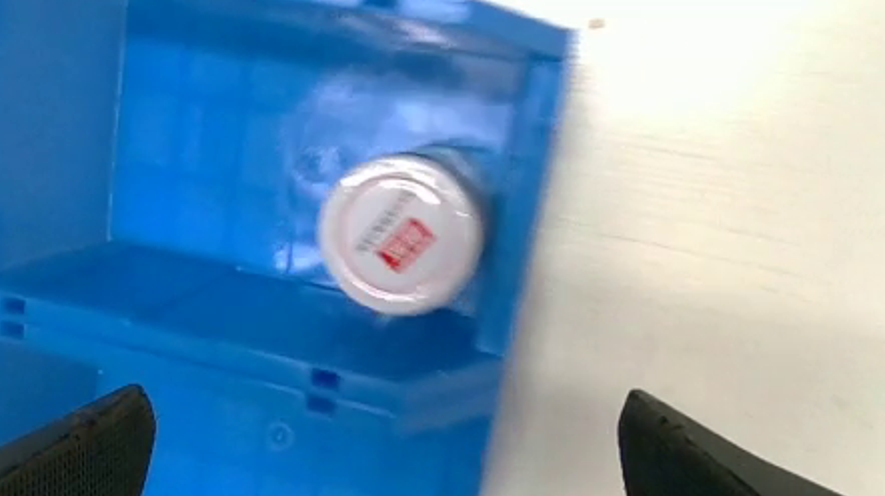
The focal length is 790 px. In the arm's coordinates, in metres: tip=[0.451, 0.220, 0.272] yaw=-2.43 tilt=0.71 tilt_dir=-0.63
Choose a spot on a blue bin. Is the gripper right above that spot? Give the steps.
Blue bin: at (157, 111)
Spot straight below the gripper: (491, 268)
Offset right in the picture ~ -0.180 m
Offset up in the picture ~ 0.070 m
Picture right, in the arm's axes = (cos(yaw), sin(yaw)) = (cos(-2.43), sin(-2.43)) = (-0.757, -0.653)
Picture up, in the arm's axes = (-sin(yaw), cos(yaw)) = (0.653, -0.757)
Move = offset right * picture right + offset up * picture up = -0.180 * (-0.757, -0.653) + 0.070 * (0.653, -0.757) = (0.182, 0.065) m
Goal = tip + move = (0.451, 0.220) + (0.182, 0.065) = (0.633, 0.285) m
Length of the move = sqrt(0.182**2 + 0.065**2) = 0.193 m
Lined up (within 0.02 m)? 0.193 >= 0.02, so no
